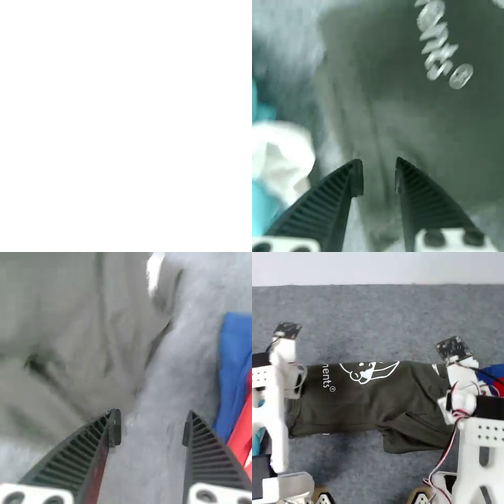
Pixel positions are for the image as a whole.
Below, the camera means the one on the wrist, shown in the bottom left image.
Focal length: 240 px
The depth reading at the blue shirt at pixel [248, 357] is 8.7 inches.
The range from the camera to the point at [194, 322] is 9.1 inches.
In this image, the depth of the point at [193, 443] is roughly 4.0 inches.
